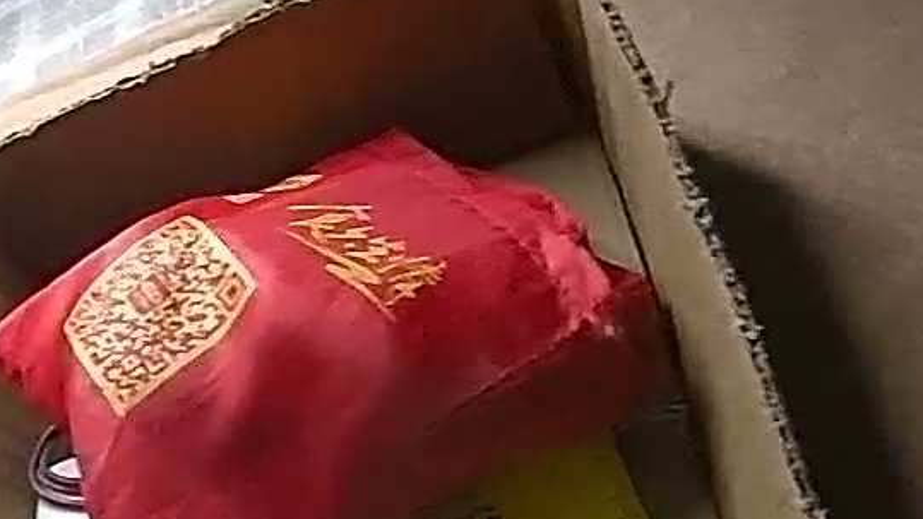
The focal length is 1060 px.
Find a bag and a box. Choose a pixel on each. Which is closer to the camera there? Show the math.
Bag: pixel (271, 374), depth ≈ 18.6 cm
Box: pixel (488, 48), depth ≈ 23.6 cm
Depths: 18.6 < 23.6
Closer to the camera: bag
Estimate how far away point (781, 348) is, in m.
0.214
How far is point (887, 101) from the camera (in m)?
0.226
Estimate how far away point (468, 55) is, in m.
0.238
